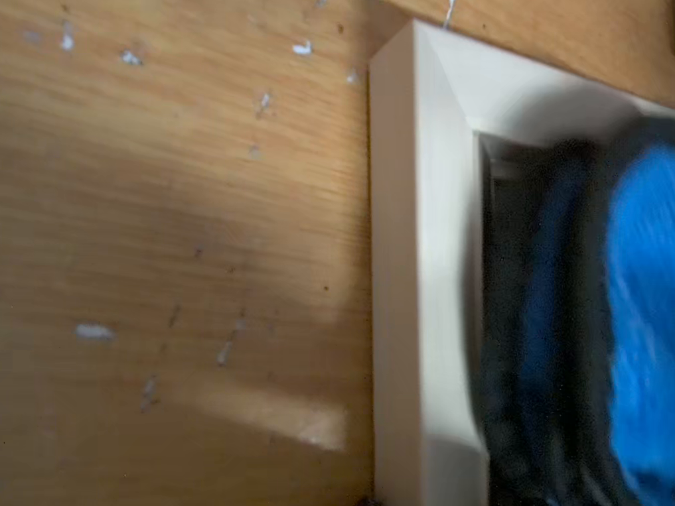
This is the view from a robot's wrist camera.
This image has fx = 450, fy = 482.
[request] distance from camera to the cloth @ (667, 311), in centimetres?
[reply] Its depth is about 7.7 cm.
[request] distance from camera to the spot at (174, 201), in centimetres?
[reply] Its depth is about 8.7 cm.
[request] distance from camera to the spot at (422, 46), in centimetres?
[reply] Its depth is about 8.3 cm.
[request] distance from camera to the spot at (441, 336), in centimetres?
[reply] Its depth is about 7.8 cm.
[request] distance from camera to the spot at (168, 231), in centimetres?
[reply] Its depth is about 8.6 cm.
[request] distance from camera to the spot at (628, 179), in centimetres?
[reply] Its depth is about 7.7 cm.
